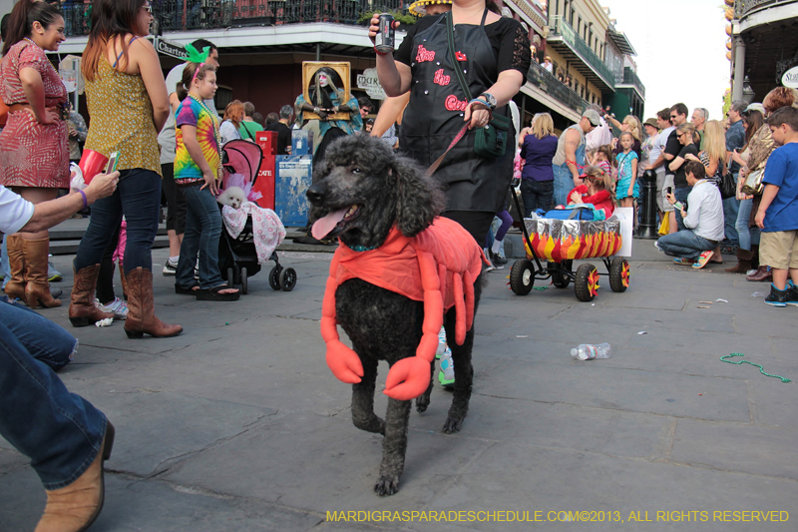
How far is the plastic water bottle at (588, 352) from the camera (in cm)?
412.9
